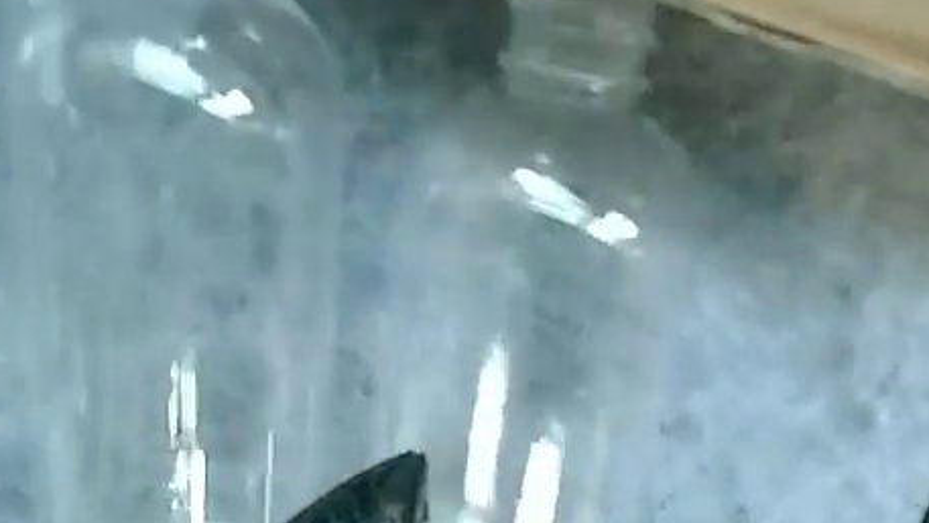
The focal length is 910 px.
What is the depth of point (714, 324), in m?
0.144
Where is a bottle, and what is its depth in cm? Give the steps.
Location: (177, 147)
Opposite edges: (25, 246), (334, 246)
Apparent span = 334 - 25 = 309 px
True span: about 4.8 cm
Distance = focal length * true span / apparent span = 910 * 4.8 / 309 = 14.1 cm
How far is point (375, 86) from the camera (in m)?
0.132
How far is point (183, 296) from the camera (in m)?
0.145
